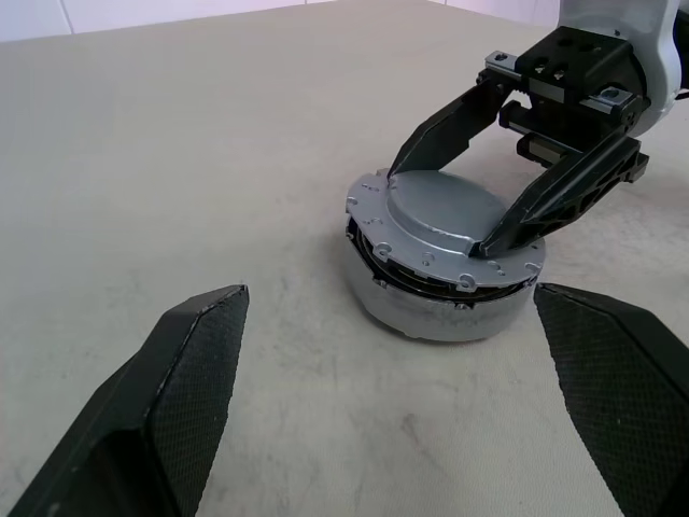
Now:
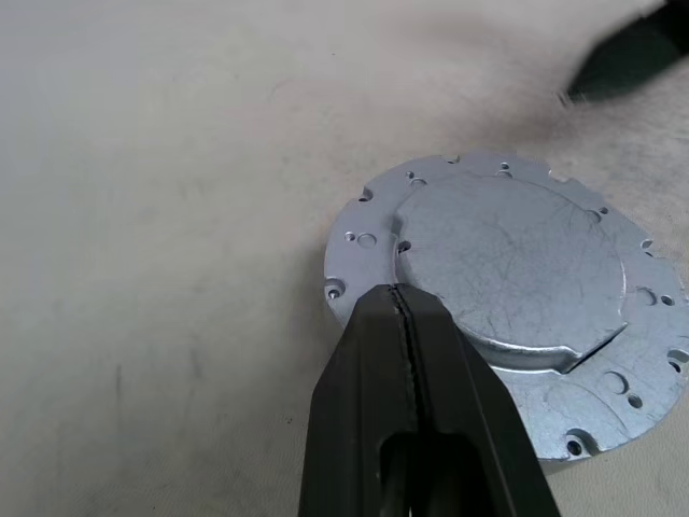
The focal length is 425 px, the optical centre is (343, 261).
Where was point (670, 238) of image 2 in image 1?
[593, 235]
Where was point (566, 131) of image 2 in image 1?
[531, 175]
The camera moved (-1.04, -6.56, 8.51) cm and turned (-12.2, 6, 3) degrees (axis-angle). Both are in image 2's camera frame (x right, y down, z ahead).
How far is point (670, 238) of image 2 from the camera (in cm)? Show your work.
Match in image 1: (593, 235)
Lens distortion: too large to triangulate
Estimated depth ≈ 16.4 cm
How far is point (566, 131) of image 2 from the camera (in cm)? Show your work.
Match in image 1: (531, 175)
Lens distortion: small
With the camera's turn undone = (531, 175) rotated by (12.2, -6, -3) degrees = (484, 72)
Shift in x = 484 - 566 = -82 px
Pixels from centre = 484 - 343 = 141 px
Depth = (focal length × move right - pixels from centre × move ahead) / shift = (425 × (-1.04) - 141 × 8.51) / (-82) = (-442 - 1199.91) / (-82) = -1641.91 / (-82) = 20.0 cm
